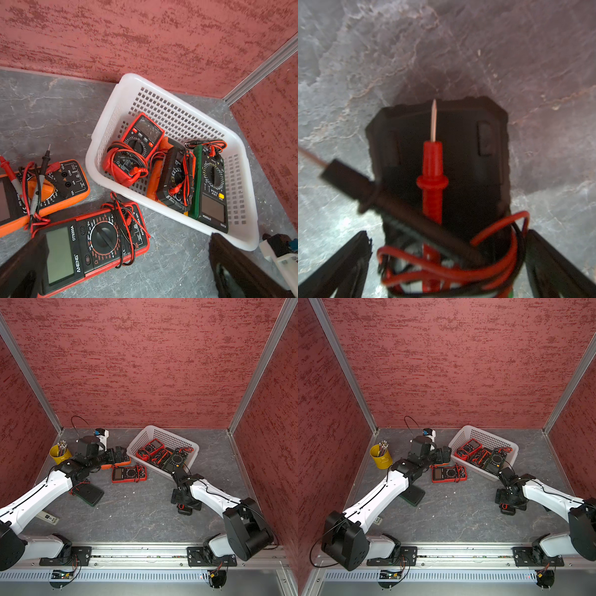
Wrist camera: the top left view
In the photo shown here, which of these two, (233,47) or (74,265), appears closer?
(74,265)

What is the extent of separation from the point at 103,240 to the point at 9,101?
32.7 cm

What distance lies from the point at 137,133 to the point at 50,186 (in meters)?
0.20

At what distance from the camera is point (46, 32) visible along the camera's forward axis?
339 millimetres

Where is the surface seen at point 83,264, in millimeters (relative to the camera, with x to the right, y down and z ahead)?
(-100, 164, 243)

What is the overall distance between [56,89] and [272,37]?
67.0 centimetres

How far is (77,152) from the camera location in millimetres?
344

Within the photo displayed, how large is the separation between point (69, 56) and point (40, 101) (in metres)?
0.14

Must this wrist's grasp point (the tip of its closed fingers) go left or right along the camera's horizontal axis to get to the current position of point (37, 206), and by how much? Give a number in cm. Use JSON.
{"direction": "left", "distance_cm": 14.8}

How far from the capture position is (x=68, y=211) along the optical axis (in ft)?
0.95

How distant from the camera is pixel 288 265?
32.0cm

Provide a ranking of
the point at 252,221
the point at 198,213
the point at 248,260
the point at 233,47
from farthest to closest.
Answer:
the point at 233,47, the point at 252,221, the point at 198,213, the point at 248,260

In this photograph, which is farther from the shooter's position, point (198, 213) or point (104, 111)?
point (198, 213)

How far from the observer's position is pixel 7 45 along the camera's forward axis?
13.01 inches

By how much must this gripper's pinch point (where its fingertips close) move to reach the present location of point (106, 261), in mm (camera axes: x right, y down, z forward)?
(-56, 117, 165)

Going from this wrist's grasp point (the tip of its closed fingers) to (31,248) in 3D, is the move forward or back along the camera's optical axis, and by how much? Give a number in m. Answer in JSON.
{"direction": "back", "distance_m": 0.021}

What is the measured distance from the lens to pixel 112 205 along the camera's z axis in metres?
0.30

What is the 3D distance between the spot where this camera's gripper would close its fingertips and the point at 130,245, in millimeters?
212

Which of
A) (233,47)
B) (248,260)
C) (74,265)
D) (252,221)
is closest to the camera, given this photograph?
(248,260)

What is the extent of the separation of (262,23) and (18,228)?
0.73 m

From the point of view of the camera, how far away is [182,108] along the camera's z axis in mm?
428

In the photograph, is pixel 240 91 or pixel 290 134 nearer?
pixel 290 134

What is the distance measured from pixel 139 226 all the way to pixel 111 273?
88 millimetres

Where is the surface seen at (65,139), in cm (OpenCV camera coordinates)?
(-18.4, -1.9, 34.3)

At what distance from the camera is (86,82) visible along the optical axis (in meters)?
0.44

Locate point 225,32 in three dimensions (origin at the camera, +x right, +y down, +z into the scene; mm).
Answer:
(208, -307, 502)

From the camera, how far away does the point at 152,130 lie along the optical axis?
406 millimetres
